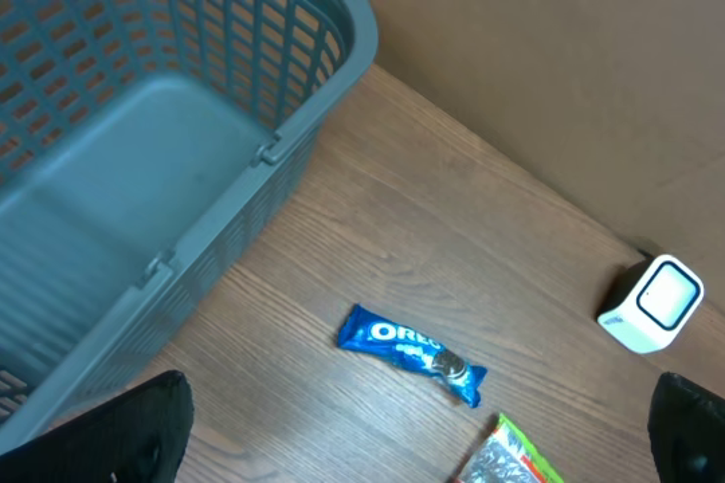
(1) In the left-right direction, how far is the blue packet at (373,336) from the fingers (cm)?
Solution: left 5.0
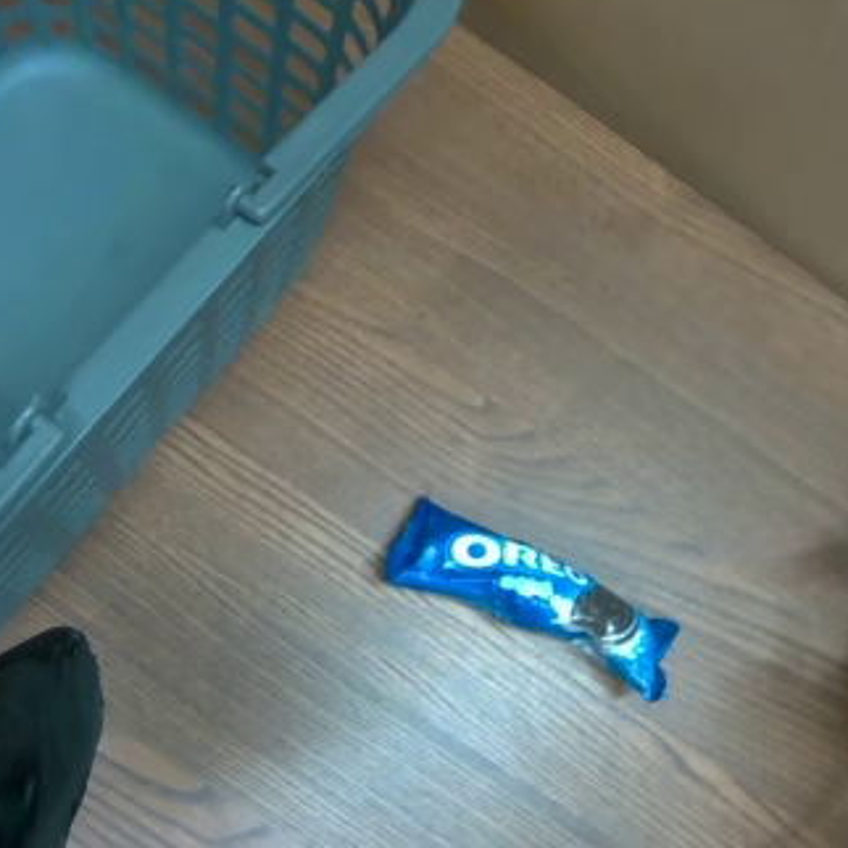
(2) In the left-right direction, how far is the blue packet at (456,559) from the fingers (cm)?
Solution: left 5.0
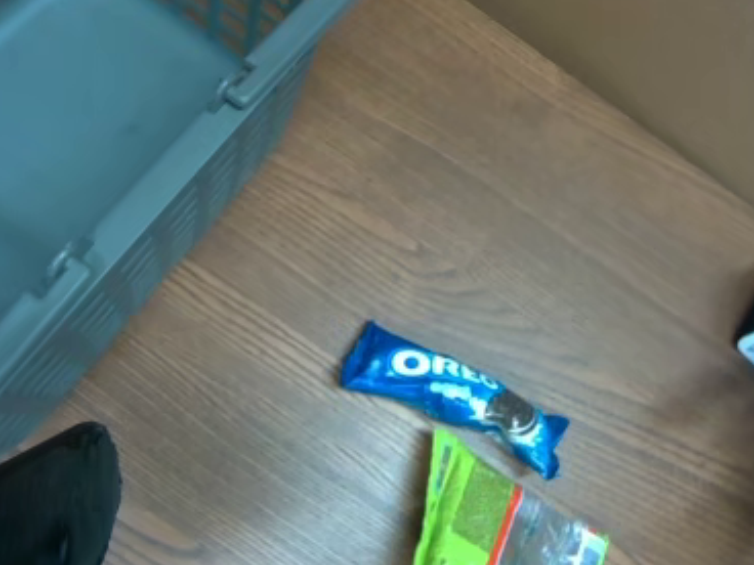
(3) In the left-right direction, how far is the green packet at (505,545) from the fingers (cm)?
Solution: right 3.3
